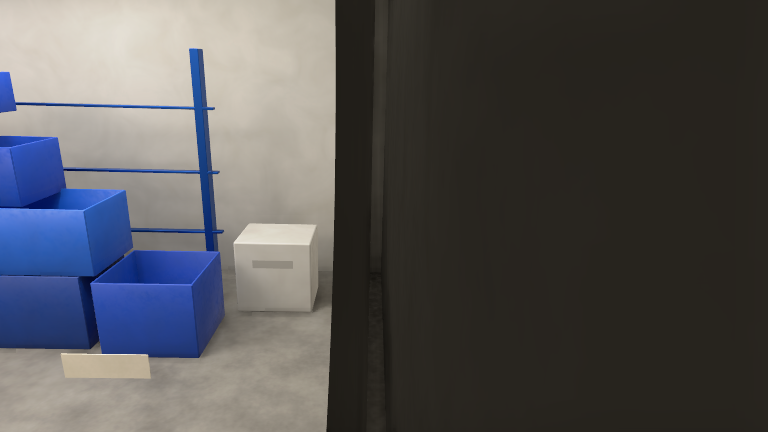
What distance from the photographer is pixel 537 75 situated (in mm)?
292

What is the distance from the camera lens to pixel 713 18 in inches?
5.55

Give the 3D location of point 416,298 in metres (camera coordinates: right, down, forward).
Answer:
(0.068, 0.173, 1.014)

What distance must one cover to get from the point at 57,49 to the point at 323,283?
2.770 meters

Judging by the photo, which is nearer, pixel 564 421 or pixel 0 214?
pixel 564 421

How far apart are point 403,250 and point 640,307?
4.167ft

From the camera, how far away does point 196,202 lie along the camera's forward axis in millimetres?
4134

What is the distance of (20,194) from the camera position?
2897 millimetres

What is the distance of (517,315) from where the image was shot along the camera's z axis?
0.321 m

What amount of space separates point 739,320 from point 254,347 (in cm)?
326.7

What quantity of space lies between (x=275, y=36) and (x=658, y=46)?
394.1 centimetres

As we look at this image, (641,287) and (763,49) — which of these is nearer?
(763,49)

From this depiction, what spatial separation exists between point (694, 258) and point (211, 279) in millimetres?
3332

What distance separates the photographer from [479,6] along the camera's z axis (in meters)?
0.458

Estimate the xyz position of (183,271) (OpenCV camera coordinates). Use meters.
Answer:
(-1.416, 0.392, 3.415)

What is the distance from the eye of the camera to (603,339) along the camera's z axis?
0.203 meters

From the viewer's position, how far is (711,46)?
0.141 meters

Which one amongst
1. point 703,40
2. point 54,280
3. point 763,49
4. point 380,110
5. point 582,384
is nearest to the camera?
point 763,49

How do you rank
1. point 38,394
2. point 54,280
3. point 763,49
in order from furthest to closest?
point 54,280 > point 38,394 > point 763,49

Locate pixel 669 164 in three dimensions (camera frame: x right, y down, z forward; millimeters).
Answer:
(95, -17, 160)

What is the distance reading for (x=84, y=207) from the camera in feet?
10.862

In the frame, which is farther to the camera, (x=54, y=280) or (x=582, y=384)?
(x=54, y=280)

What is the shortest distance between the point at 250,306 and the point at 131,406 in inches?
43.94
